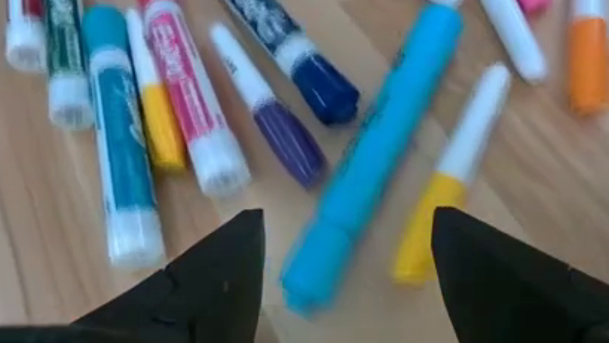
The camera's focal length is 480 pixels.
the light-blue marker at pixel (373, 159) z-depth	16.0 cm.
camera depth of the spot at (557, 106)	17.2 cm.
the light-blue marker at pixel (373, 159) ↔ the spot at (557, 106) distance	7.3 cm.
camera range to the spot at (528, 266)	7.6 cm.
